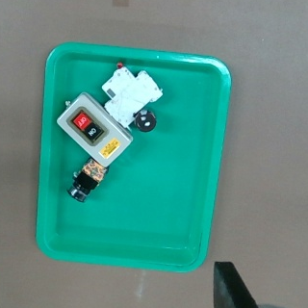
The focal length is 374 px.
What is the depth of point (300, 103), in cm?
55.6
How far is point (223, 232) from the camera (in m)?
0.596
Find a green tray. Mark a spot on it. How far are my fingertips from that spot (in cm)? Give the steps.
Where the fingertips would meet: pixel (105, 270), depth ≈ 16.4 cm
Green tray: pixel (51, 221), depth ≈ 58.1 cm
Ahead = object depth - fingertip depth = 58.1 - 16.4 = 41.7 cm
Right of the fingertips ≈ -11.1 cm
Down from the fingertips ≈ 8.2 cm
Total distance = sqrt(ahead^2 + right^2 + down^2) = sqrt(41.7^2 + (-11.1)^2 + 8.2^2) = 43.9 cm
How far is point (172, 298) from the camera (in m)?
0.620
